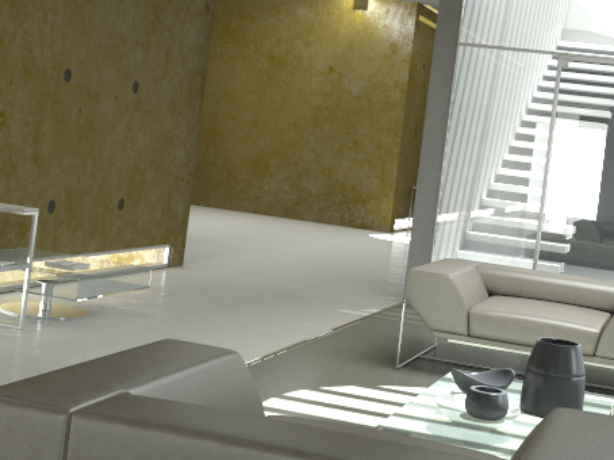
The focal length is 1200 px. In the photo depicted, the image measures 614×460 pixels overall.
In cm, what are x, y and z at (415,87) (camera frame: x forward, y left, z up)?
(1730, -158, 208)

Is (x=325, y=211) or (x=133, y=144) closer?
(x=133, y=144)

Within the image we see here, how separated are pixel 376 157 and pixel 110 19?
8.72 m

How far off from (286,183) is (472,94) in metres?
8.29

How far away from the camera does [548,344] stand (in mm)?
5002

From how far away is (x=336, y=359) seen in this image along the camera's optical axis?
22.7 ft

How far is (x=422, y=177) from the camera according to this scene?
9516mm

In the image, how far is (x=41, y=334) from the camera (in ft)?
21.9

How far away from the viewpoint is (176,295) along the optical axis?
8.68 m

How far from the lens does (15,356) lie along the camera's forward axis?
19.9 feet

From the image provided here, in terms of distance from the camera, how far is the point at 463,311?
666cm

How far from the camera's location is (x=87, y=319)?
7293 mm

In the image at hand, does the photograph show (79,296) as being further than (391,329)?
No

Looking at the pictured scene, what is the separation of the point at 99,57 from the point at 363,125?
8790mm

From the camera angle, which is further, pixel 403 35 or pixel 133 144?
pixel 403 35

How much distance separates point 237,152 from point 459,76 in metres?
8.61

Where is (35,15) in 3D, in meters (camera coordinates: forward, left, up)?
(7.75, 1.73, 1.38)

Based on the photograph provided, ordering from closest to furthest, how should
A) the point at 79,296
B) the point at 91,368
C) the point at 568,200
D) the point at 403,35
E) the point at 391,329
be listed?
the point at 91,368 < the point at 79,296 < the point at 391,329 < the point at 568,200 < the point at 403,35

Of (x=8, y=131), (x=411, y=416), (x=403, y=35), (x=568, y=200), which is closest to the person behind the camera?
(x=411, y=416)

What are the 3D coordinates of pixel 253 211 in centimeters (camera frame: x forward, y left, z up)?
(1765, 77, 27)

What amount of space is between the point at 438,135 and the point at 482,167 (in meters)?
0.43

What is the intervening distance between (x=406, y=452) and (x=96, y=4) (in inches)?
250

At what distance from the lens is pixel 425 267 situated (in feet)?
22.6
